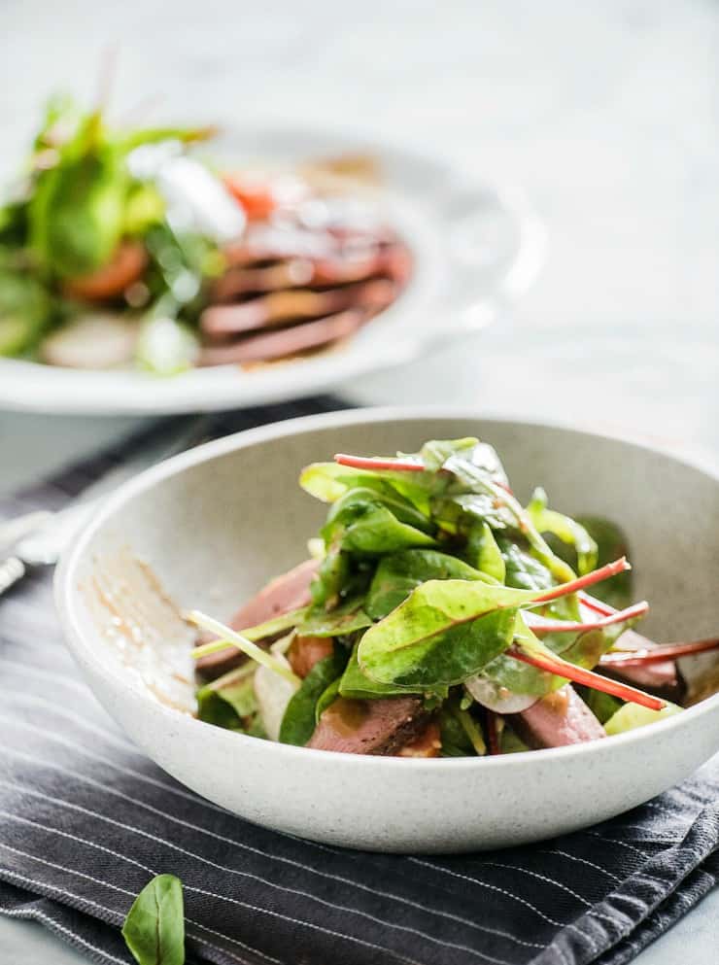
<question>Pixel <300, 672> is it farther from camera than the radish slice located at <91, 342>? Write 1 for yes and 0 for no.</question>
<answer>0</answer>
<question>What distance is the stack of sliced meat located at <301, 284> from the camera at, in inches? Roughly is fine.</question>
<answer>Approximately 31in.</answer>
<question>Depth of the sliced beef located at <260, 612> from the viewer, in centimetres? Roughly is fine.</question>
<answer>Close to 52cm.</answer>
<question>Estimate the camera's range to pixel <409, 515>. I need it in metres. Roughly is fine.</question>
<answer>0.49m from the camera.</answer>
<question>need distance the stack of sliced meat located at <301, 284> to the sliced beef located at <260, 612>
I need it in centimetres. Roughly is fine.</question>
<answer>Around 30cm.</answer>
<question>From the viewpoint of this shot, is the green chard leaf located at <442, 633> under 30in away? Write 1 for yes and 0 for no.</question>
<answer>1</answer>
